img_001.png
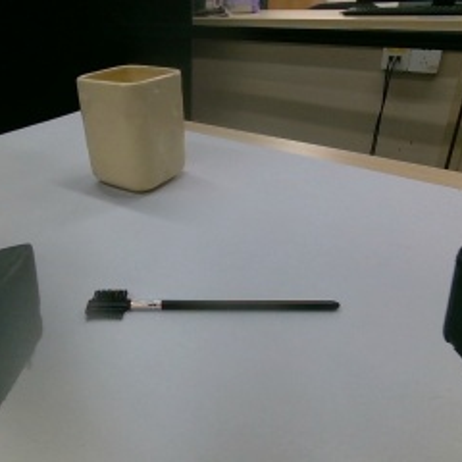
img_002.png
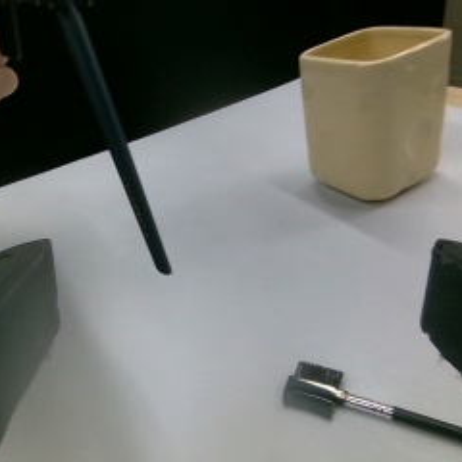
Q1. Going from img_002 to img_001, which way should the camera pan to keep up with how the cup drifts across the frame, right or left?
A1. left

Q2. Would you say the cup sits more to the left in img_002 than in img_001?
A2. no

